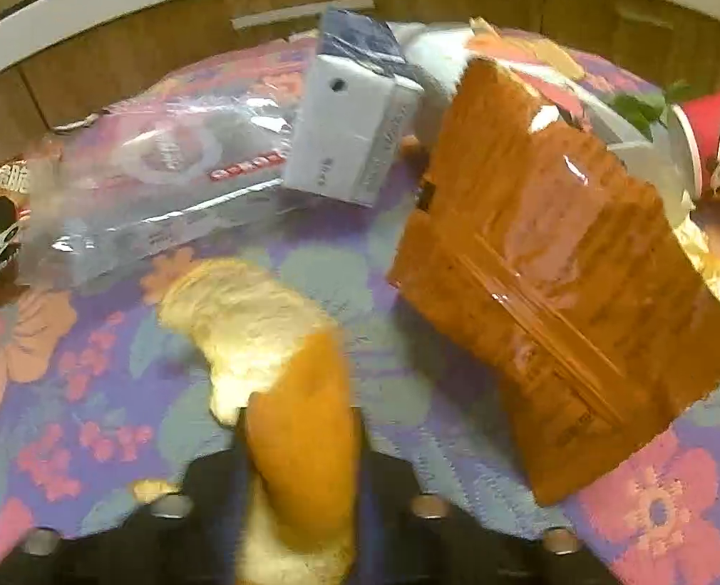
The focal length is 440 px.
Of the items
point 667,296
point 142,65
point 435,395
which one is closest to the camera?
point 667,296

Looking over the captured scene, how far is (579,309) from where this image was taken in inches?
3.73

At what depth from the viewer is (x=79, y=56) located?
12.79 inches

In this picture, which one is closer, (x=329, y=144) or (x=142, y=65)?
(x=329, y=144)

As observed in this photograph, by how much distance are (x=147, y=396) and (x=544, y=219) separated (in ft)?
0.45

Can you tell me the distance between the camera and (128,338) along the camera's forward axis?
0.514 feet

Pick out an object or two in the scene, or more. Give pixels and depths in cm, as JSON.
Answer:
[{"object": "curled orange peel", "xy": [296, 425], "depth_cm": 10.0}, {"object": "big orange pouch", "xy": [552, 276], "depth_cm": 9.9}]

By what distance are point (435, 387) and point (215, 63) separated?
1.127 ft

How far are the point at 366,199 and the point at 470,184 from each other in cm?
6.1

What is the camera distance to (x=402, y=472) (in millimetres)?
93

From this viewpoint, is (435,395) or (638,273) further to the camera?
(435,395)

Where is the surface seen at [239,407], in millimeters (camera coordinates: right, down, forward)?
(-33, 31, 114)

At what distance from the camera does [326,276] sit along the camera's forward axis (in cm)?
16.9

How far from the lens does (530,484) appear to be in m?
0.11

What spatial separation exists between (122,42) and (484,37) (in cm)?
35.3

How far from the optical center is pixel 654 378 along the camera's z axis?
3.28 inches

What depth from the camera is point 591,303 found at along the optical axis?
93mm

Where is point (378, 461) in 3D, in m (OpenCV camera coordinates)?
(0.005, 0.039, 0.097)
